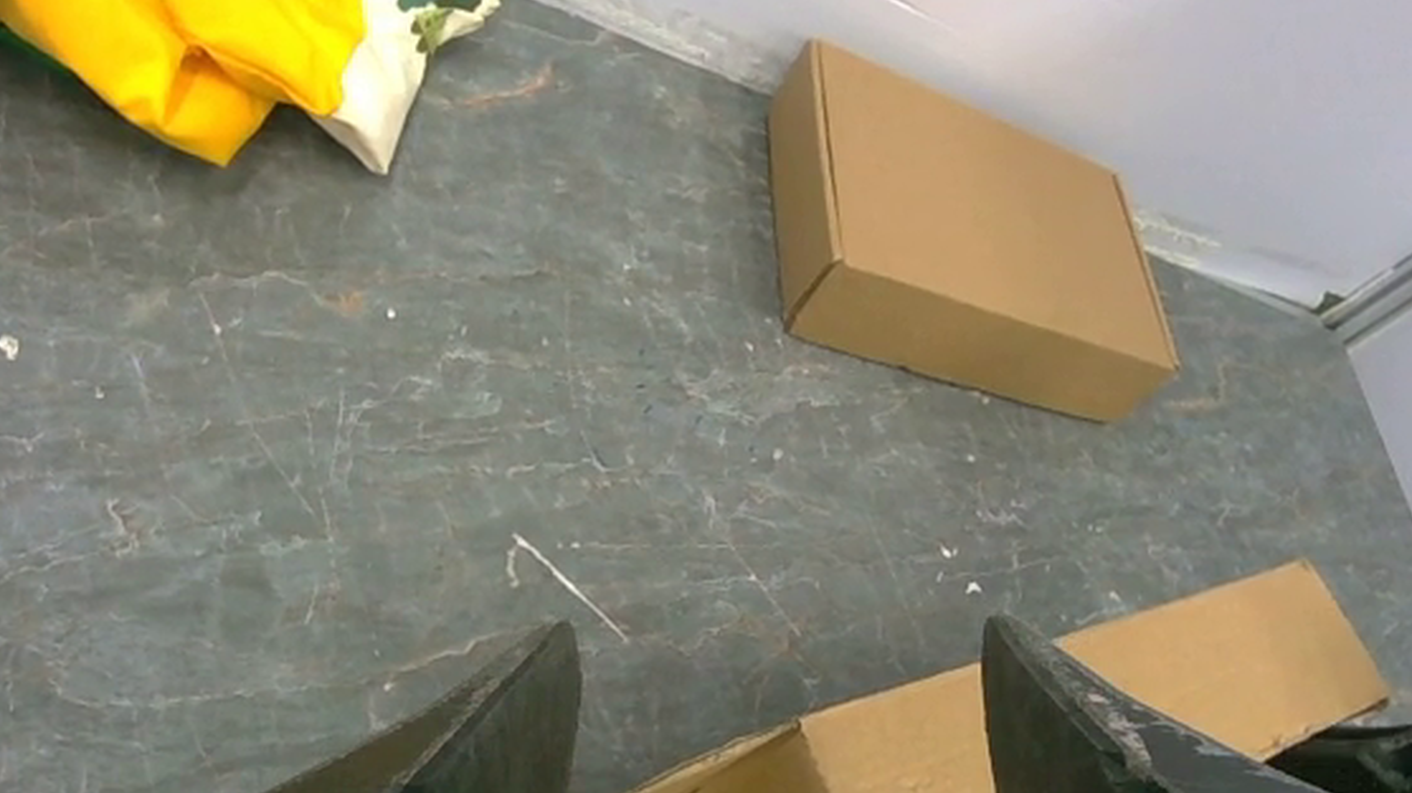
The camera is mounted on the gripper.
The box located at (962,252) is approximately 28.5cm in width.
